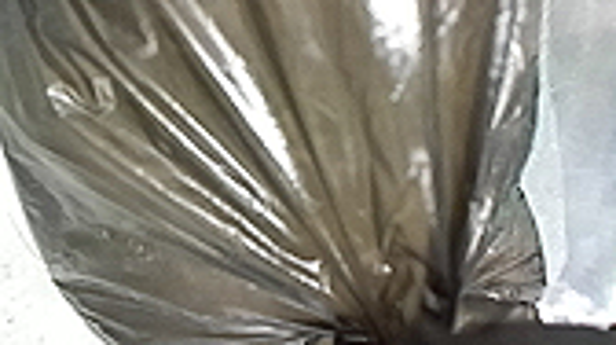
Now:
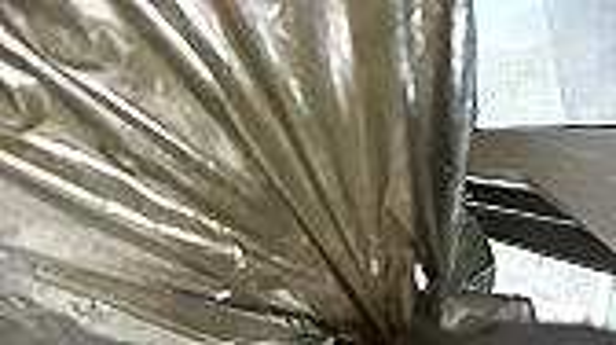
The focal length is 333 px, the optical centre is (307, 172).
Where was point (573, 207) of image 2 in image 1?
out of view
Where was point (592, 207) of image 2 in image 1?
out of view
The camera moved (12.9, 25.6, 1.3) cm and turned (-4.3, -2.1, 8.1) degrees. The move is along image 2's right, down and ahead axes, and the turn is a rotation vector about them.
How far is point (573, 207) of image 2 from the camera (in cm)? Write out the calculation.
Same point in image 1: out of view, so can't triangulate
Estimated depth ≈ 16.4 cm
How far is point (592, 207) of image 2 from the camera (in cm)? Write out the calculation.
Same point in image 1: out of view, so can't triangulate
Estimated depth ≈ 15.8 cm
